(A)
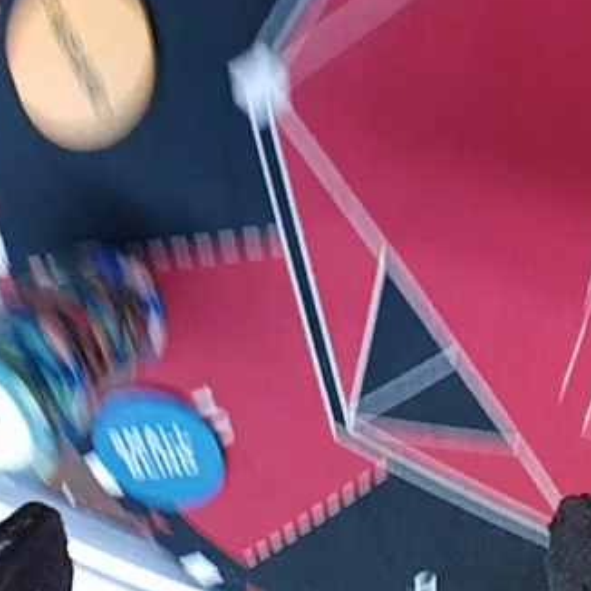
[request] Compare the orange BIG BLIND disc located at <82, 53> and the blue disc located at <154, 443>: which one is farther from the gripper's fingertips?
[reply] orange BIG BLIND disc
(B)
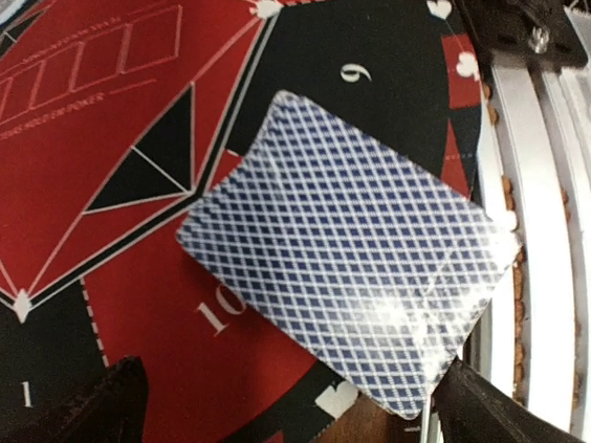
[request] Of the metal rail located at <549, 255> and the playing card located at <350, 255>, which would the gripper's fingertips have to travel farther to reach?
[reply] metal rail
